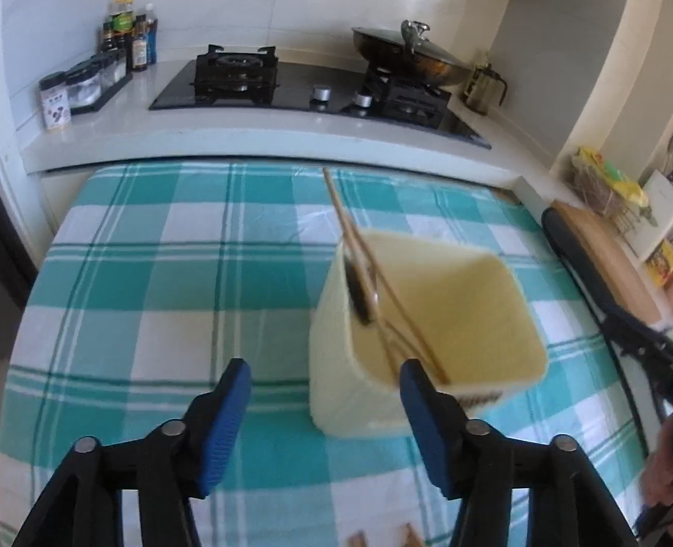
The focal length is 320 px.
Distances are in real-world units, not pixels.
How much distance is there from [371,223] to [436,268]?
20.1 centimetres

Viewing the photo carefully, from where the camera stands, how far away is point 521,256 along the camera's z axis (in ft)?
1.639

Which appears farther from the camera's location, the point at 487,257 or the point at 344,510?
the point at 487,257

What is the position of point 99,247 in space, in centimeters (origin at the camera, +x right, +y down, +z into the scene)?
(-29.1, -3.6, 31.3)

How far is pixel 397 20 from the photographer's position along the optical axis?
776 millimetres

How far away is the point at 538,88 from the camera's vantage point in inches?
28.21

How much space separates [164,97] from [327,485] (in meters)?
0.661

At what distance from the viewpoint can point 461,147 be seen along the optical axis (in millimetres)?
611

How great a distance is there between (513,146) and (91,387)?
1.036 metres

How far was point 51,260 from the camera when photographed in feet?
0.913

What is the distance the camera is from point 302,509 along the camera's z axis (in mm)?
201

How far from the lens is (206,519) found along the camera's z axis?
6.91 inches

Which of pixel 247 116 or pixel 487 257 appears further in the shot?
pixel 247 116

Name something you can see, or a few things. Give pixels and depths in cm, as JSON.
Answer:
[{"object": "cream square utensil holder", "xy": [459, 315], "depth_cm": 28.4}, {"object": "teal checked tablecloth", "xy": [171, 274], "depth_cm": 31.6}]

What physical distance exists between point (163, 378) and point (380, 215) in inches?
14.16

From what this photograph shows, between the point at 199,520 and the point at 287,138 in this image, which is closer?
the point at 199,520

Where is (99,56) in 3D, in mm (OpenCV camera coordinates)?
(-516, -495, 430)

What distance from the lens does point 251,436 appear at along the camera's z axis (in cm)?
23.2
